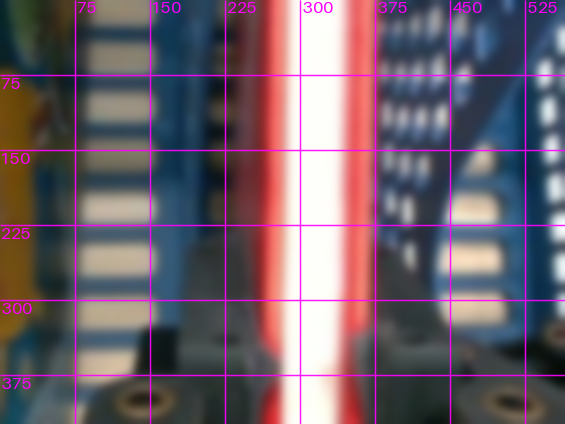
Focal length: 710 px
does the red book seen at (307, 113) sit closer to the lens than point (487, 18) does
Yes

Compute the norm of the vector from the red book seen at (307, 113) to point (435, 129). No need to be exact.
Around 7 inches

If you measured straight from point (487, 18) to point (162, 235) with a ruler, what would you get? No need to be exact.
Around 7 inches

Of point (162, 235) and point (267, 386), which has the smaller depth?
Point (267, 386)

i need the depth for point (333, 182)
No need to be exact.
Around 4 inches

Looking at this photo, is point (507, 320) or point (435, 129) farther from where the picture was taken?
Point (507, 320)

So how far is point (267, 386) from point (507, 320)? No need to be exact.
Around 11 inches

